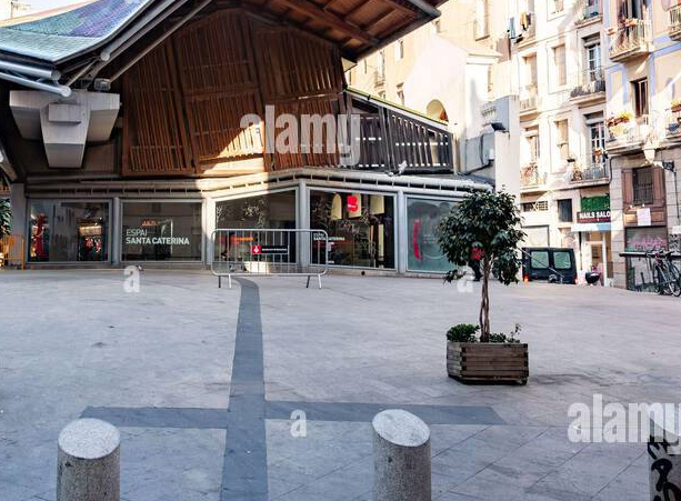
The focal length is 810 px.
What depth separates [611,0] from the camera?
3664 cm

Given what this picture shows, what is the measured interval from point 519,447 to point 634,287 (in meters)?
26.4

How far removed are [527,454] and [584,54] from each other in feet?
118

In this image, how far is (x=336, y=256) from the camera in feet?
88.4

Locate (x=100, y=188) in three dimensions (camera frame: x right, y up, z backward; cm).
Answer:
(-920, 240, -3035)

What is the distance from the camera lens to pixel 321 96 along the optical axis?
2958cm

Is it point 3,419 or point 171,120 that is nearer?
point 3,419

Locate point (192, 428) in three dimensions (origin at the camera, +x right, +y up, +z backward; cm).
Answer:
(-134, -159, -738)

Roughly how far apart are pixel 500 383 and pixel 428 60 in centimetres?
3641

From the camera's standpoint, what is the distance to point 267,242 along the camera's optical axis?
2578 cm

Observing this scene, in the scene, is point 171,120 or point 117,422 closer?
point 117,422

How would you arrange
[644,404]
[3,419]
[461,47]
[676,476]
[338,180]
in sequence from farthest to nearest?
[461,47] → [338,180] → [644,404] → [3,419] → [676,476]

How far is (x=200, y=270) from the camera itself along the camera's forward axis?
28270mm

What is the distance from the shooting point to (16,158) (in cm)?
2947

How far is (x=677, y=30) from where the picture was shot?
102 ft

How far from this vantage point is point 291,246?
2616 centimetres

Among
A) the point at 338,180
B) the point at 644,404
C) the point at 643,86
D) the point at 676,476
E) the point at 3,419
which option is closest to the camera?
the point at 676,476

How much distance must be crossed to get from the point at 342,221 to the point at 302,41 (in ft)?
24.4

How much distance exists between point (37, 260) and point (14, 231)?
1.38m

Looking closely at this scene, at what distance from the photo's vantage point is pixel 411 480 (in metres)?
4.76

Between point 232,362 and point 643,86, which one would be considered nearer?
point 232,362

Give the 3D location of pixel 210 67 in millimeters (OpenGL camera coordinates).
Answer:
(-4926, 6950, -29831)

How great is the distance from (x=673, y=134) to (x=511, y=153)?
246 inches
